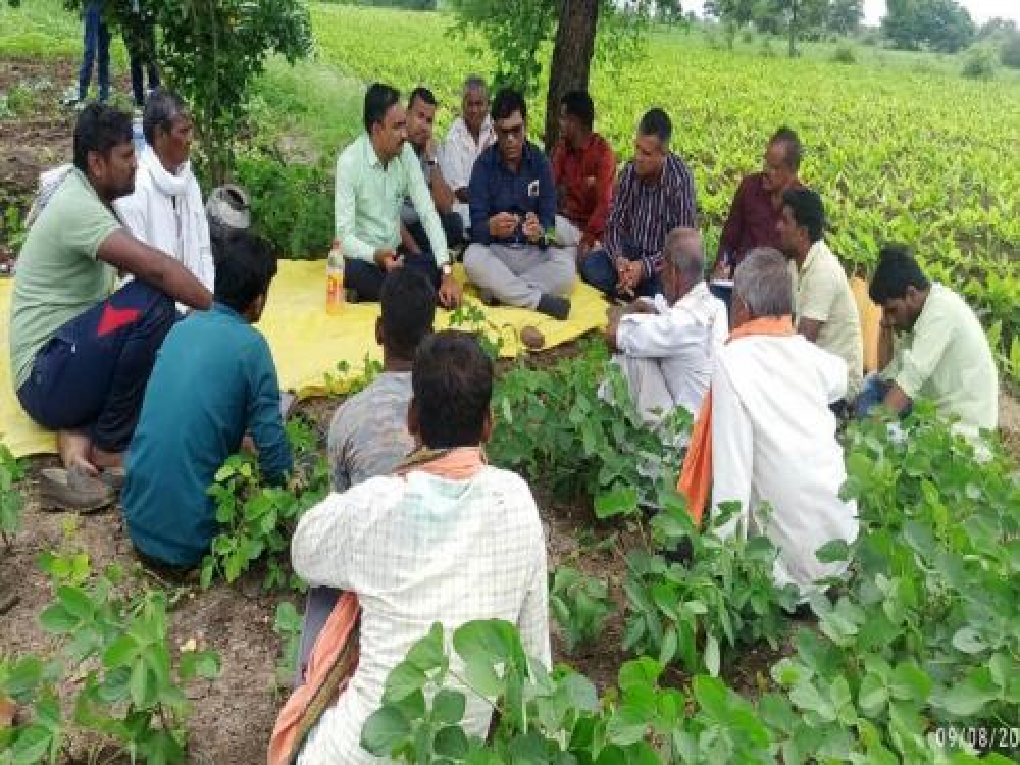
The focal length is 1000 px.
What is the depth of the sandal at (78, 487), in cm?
379.7
